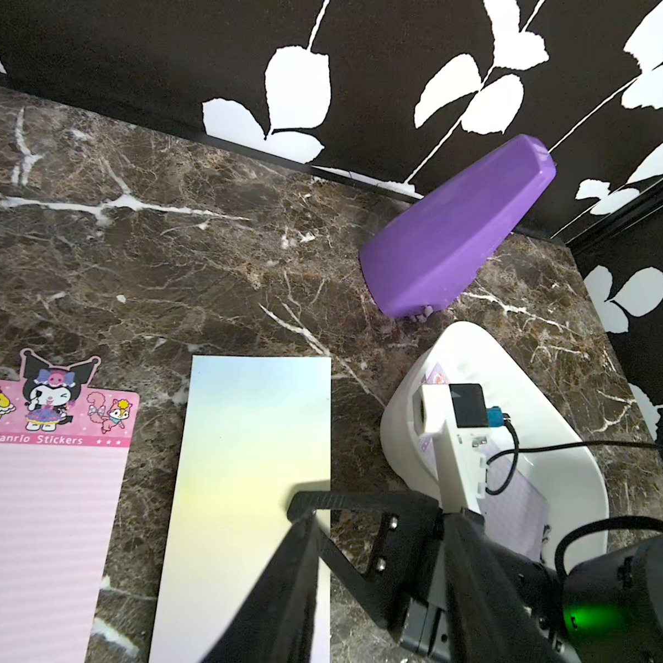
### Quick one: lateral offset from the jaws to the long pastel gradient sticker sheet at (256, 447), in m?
Should be 0.073 meters left.

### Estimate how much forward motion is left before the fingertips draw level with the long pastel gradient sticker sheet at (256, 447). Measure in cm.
Approximately 11.2 centimeters.

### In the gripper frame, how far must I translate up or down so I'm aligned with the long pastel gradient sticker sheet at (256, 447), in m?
Go 0.083 meters down.

